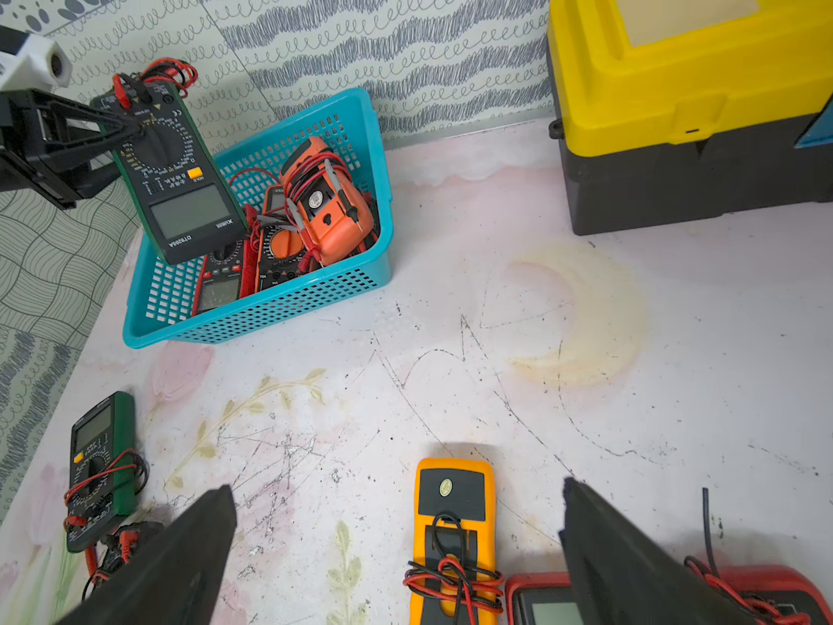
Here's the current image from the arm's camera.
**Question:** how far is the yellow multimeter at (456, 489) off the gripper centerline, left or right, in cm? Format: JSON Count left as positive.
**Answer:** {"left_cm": -5.4}

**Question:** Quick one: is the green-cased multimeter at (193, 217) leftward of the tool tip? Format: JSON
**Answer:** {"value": true}

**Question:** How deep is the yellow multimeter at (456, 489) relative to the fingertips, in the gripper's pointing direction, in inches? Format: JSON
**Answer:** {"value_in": 5.5}

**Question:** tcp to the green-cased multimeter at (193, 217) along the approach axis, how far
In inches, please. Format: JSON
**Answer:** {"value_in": 11.0}

